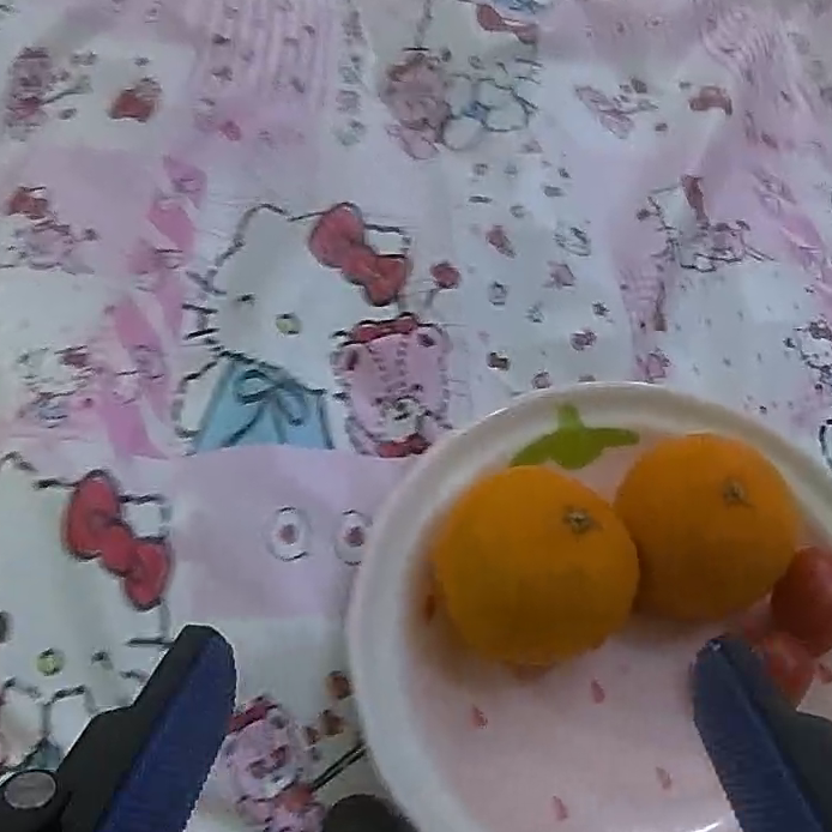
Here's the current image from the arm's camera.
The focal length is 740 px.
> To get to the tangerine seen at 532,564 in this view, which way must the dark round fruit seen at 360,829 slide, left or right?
Right
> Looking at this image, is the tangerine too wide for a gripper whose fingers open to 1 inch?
Yes
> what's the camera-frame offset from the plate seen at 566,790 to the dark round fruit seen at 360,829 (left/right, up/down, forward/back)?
2.4 inches left; 0.0 inches down; 0.9 inches back
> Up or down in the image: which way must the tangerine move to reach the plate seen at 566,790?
Down
